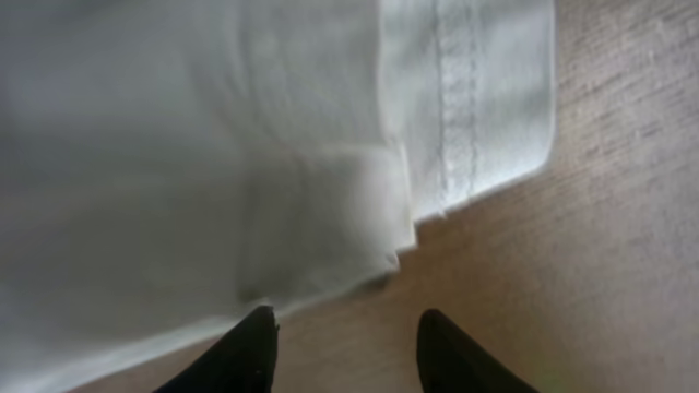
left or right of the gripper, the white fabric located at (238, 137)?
For the white fabric located at (238, 137), it's left.
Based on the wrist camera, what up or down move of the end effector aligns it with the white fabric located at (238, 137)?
A correction of 5cm up.
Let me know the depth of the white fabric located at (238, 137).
Around 8cm.
